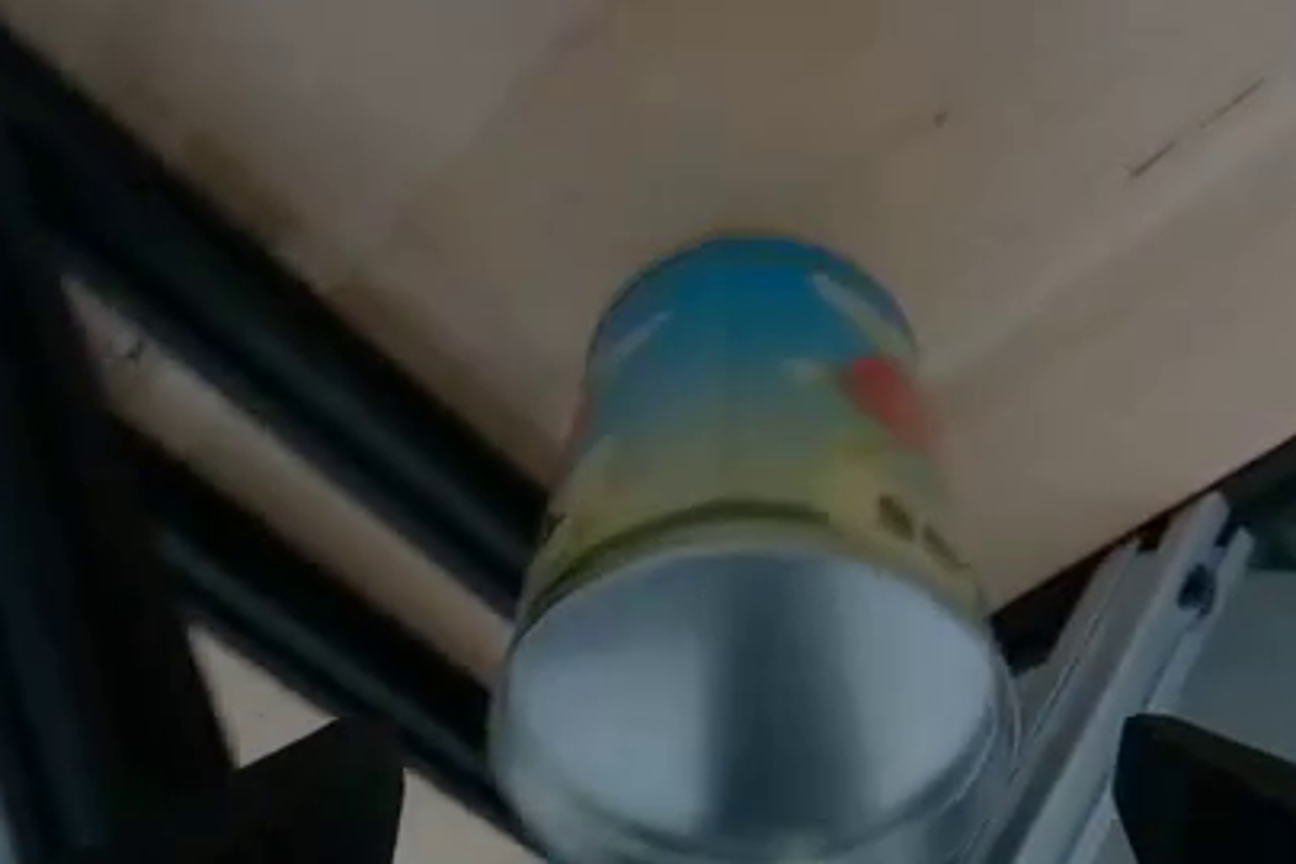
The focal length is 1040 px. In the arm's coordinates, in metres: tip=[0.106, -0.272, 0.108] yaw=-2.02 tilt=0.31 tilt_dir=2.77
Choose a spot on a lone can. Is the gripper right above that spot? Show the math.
Lone can: at (750, 667)
Going straight down, the gripper lands at: (752, 555)
Offset right in the image ≈ 0.001 m
Offset up in the image ≈ -0.020 m
Image right, in the arm's axes = (cos(yaw), sin(yaw)) = (cos(-2.02), sin(-2.02)) = (-0.434, -0.901)
Image up, in the arm's axes = (-sin(yaw), cos(yaw)) = (0.901, -0.434)
Move = offset right × image right + offset up × image up = 0.001 × (-0.434, -0.901) + (-0.020) × (0.901, -0.434) = (-0.018, 0.008) m
New position = tip + move = (0.106, -0.272) + (-0.018, 0.008) = (0.088, -0.264) m
Distance to move = √((-0.018)² + 0.008²) = 0.01970 m
Lined up (within 0.02 m)? 0.01970 < 0.02, so yes
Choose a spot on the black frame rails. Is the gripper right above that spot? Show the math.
Black frame rails: at (305, 379)
Going straight down, the gripper lands at: (752, 555)
Offset right in the image ≈ -0.085 m
Offset up in the image ≈ -0.014 m (as if seen from straight overhead; perspective puts the point's pixel above the landing spot)
Image right, in the arm's axes = (cos(yaw), sin(yaw)) = (cos(-2.02), sin(-2.02)) = (-0.434, -0.901)
Image up, in the arm's axes = (-sin(yaw), cos(yaw)) = (0.901, -0.434)
Move = offset right × image right + offset up × image up = -0.085 × (-0.434, -0.901) + (-0.014) × (0.901, -0.434) = (0.024, 0.083) m
New position = tip + move = (0.106, -0.272) + (0.024, 0.083) = (0.130, -0.189) m
Distance to move = √(0.024² + 0.083²) = 0.086 m
Lined up (within 0.02 m)? 0.086 ≥ 0.02, so no
